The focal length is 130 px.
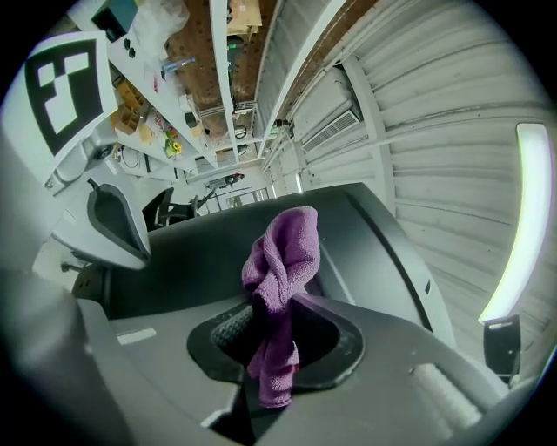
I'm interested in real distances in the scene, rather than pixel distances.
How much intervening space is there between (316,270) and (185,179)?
12.315 feet

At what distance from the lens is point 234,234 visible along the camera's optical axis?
17.1cm

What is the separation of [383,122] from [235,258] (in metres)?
1.750

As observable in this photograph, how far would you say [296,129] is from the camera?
6.797 ft

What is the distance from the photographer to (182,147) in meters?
1.343

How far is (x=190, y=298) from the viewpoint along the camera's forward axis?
0.121m

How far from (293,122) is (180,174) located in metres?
2.719

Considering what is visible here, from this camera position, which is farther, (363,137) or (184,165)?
(184,165)

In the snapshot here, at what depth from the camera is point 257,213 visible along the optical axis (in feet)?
0.637

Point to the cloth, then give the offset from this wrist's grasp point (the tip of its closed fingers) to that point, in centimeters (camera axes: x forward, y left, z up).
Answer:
(284, 262), offset (0.3, -1.1, 2.0)

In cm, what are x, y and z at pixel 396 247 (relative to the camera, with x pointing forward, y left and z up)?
(17.5, -19.6, -4.0)

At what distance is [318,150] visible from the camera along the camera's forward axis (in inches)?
86.09

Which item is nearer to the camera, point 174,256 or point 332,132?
point 174,256

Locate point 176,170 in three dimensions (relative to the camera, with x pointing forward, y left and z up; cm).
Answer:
(217.5, 208.8, 108.7)

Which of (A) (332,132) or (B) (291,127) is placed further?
(B) (291,127)

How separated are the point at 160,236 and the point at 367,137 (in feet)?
6.310

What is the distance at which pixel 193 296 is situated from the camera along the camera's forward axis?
4.84 inches

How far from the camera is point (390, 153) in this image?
1.031m
